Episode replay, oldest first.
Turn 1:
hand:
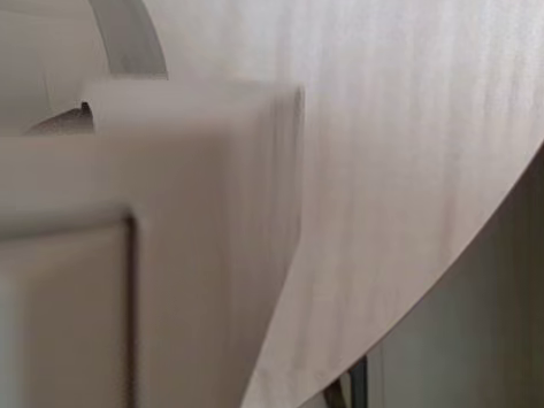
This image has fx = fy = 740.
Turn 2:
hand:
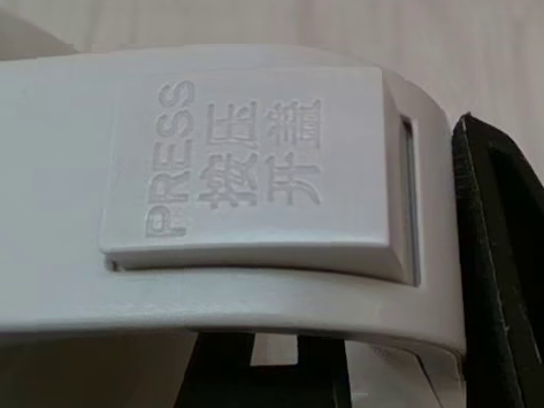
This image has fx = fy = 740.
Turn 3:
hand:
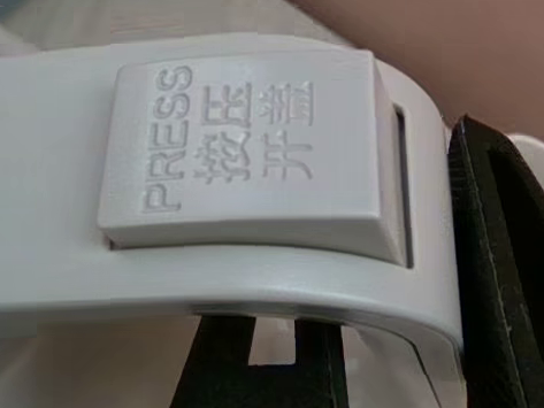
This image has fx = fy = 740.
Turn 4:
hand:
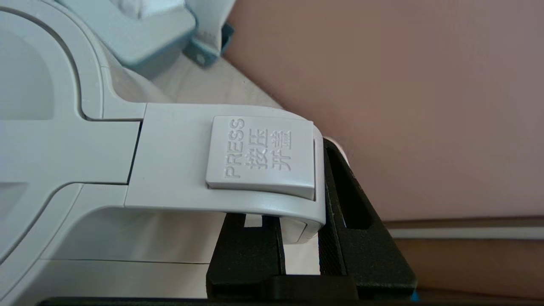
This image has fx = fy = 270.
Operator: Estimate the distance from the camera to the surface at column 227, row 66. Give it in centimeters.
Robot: 45.0 centimetres or so.
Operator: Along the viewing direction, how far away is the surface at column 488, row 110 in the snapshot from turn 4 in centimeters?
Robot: The depth is 39.0 centimetres.
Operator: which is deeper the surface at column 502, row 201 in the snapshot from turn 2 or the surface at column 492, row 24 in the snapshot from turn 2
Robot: The farther one is the surface at column 492, row 24 in the snapshot from turn 2.
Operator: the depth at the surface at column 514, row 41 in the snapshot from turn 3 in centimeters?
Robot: Somewhere near 43.4 centimetres.
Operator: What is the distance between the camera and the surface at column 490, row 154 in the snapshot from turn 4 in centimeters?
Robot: Approximately 45.5 centimetres.
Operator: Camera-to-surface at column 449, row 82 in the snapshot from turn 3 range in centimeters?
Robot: 47.9 centimetres.
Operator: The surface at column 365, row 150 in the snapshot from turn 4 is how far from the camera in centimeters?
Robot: I'd say 54.7 centimetres.
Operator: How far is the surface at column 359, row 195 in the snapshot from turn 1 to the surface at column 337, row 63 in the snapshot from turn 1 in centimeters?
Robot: About 3.8 centimetres, straight-line.
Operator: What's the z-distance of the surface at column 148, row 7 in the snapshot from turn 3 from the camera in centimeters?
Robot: Looks like 40.1 centimetres.
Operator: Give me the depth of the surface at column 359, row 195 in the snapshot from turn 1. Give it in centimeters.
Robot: 21.3 centimetres.
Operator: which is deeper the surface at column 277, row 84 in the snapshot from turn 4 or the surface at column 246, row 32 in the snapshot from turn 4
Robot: Farther: the surface at column 277, row 84 in the snapshot from turn 4
